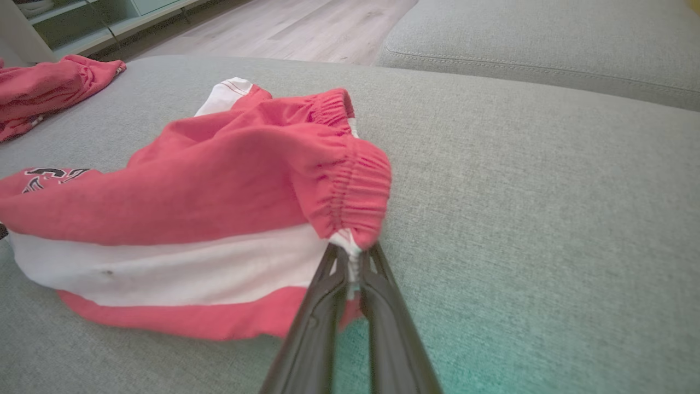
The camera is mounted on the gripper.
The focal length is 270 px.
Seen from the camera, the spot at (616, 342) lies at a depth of 10.8 cm.
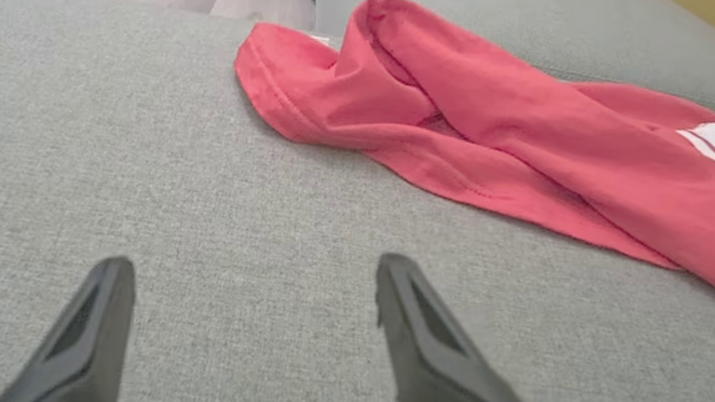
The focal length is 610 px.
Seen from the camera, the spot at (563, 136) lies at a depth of 32.2 cm.
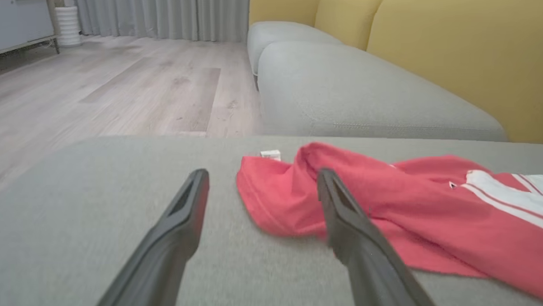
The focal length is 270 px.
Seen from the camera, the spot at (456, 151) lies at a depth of 44.9 cm.
